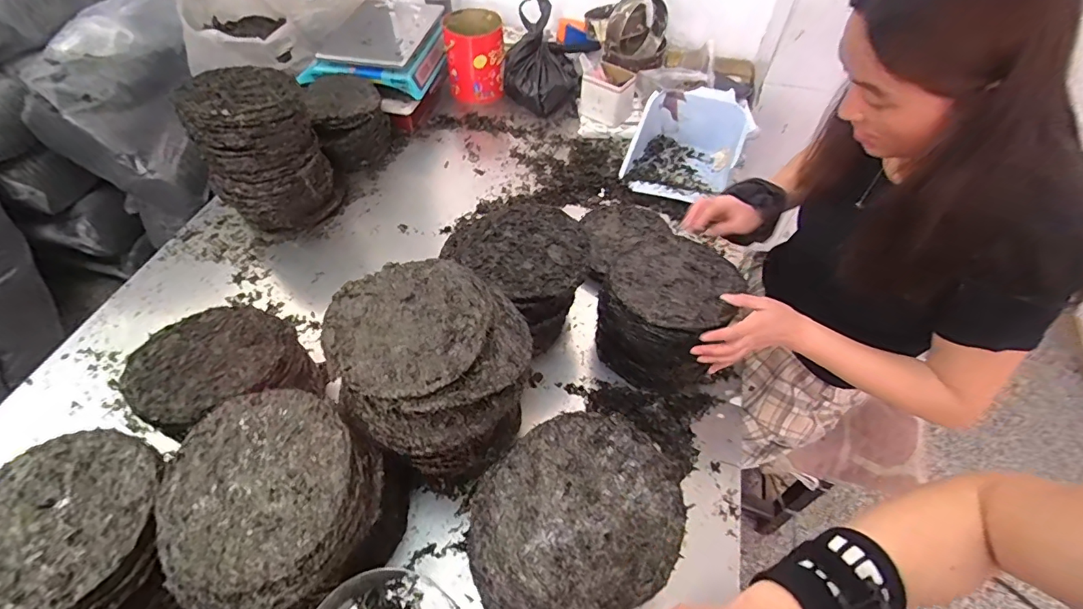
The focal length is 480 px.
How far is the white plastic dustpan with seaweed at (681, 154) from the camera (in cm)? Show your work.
Edge pixels: (709, 88), (666, 198)
Physical span ≈ 27.5 cm
Apparent span = sqrt((709 - 666)^2 + (198 - 88)^2) = 118 px
Depth = focal length * physical span / apparent span = 480 * 27.5 / 118 = 111.9 cm
